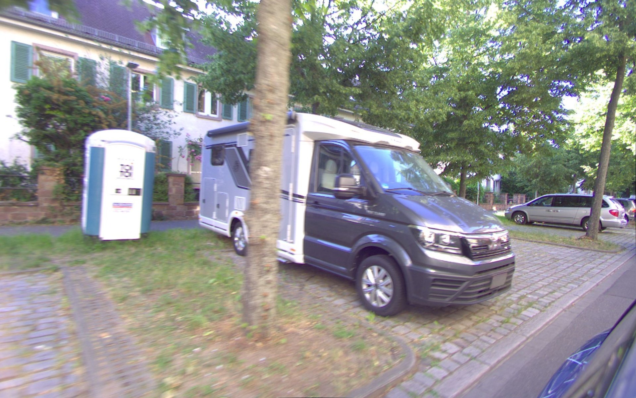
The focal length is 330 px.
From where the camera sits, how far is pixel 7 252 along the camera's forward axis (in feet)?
18.6

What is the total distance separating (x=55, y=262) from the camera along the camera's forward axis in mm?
5436

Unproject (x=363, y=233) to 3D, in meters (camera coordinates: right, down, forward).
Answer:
(0.63, 0.47, 4.19)

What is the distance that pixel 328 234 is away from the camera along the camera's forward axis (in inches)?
184

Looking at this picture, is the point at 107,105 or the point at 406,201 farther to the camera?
the point at 107,105

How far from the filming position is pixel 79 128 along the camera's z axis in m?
9.37

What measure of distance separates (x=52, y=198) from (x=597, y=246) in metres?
15.9

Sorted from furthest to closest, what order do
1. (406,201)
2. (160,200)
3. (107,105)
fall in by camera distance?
(160,200)
(107,105)
(406,201)

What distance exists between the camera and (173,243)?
687cm

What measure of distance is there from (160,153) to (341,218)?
9298 millimetres

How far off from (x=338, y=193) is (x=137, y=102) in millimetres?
3152

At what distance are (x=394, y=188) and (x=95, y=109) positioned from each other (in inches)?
358

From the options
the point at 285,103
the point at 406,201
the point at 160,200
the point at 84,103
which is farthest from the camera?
the point at 160,200

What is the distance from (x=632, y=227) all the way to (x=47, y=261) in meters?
24.9

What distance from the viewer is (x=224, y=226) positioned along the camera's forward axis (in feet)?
23.6

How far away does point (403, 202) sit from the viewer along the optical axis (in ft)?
12.5

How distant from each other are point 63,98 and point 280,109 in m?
8.65

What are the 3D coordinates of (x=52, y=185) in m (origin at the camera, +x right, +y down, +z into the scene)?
(-7.26, -0.27, 9.13)

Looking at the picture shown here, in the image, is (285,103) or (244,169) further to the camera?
(244,169)

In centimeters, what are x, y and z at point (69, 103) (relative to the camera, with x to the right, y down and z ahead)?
(-651, -236, 876)

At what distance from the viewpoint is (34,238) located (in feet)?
21.1

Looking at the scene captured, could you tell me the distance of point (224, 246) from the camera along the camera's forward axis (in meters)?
7.16

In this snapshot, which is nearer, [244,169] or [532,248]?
[244,169]
